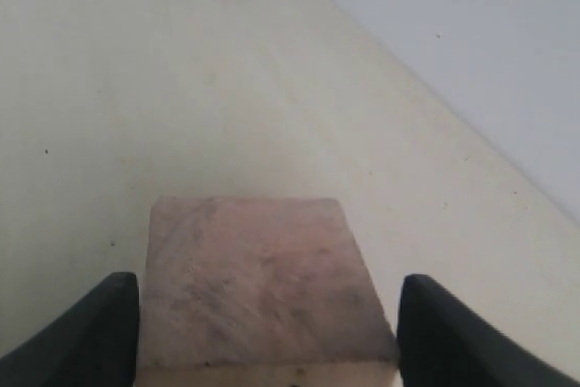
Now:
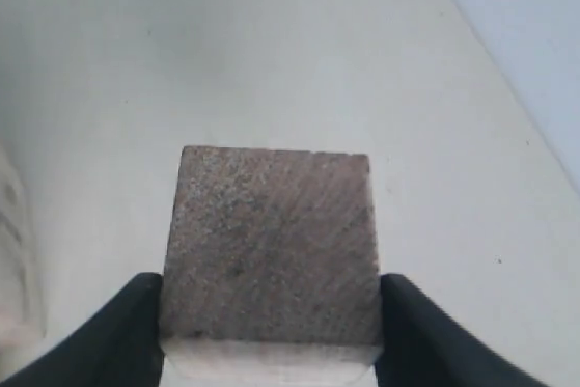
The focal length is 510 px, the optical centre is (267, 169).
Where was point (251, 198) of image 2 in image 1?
moved
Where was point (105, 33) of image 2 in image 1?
[42, 258]
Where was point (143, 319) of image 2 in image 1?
on the gripper
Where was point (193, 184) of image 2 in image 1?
moved
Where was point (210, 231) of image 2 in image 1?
moved
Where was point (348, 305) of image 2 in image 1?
moved
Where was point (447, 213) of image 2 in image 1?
out of view
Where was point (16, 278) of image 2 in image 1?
out of view
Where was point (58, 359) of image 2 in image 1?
on the gripper
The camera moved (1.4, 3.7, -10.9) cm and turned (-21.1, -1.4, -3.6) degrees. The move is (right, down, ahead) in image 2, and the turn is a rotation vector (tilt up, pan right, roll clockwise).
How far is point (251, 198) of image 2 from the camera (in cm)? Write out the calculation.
In image 1: it moved, so can't triangulate
Depth ≈ 11.6 cm
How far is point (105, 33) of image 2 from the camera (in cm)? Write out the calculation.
In image 1: (42, 258)
Lens distortion: small
Without the rotation = (42, 258) rotated by (21.1, 1.4, 3.6) degrees = (56, 54)
Shift in x = 56 - 105 = -49 px
Pixels from centre = 56 - 267 = -211 px
Depth = (focal length · move right - pixels from centre · move ahead) / shift = (510 · 1.4 - (-211) · (-10.9)) / (-49) = (714 - 2299.9) / (-49) = -1585.9 / (-49) = 32.4 cm
